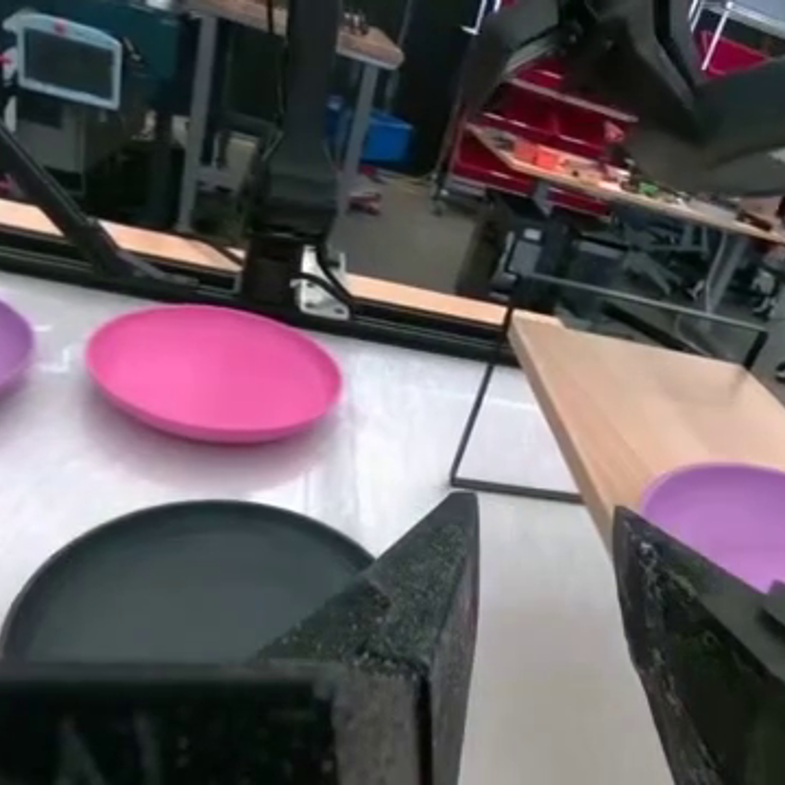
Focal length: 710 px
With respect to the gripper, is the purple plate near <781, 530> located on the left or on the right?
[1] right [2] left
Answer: [1] right
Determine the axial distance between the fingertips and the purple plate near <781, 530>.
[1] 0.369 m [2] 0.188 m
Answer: [2] 0.188 m
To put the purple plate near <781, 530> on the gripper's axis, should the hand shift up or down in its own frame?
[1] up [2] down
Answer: [2] down
